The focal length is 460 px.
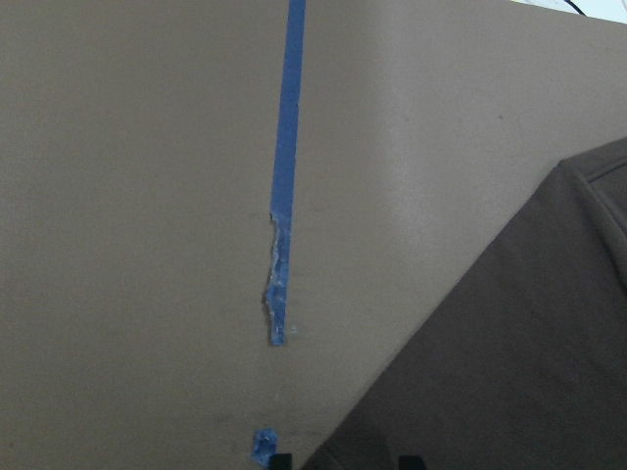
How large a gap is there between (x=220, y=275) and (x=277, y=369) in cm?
4.4

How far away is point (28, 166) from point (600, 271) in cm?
26.5

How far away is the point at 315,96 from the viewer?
9.56 inches

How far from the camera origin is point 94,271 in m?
0.18

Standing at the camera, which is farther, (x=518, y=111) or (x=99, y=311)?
(x=518, y=111)

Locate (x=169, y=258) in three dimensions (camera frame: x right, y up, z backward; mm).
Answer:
(-58, -8, -185)

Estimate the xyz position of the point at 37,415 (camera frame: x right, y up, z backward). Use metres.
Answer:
(-0.092, -0.059, -0.151)

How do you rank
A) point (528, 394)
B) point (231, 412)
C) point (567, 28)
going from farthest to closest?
point (567, 28) > point (528, 394) > point (231, 412)

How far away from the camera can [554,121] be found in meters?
0.27

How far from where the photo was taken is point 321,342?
179 millimetres

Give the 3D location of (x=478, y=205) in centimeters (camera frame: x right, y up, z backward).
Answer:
(8.2, 1.6, -22.7)

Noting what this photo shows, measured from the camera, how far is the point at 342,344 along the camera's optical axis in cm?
18.1

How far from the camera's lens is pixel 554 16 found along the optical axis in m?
0.32

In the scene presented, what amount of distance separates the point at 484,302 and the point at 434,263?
2.7 cm

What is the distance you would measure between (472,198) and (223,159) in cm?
12.4

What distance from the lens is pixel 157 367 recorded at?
0.16 metres

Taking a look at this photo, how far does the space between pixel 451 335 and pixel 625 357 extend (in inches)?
3.18

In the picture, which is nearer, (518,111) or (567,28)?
(518,111)

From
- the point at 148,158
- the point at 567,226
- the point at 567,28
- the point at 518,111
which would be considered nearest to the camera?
the point at 148,158

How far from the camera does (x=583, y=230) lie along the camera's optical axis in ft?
0.75

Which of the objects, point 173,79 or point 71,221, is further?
point 173,79

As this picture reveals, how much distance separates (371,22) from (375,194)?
13.0 cm

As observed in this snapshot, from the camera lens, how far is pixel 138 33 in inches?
9.56
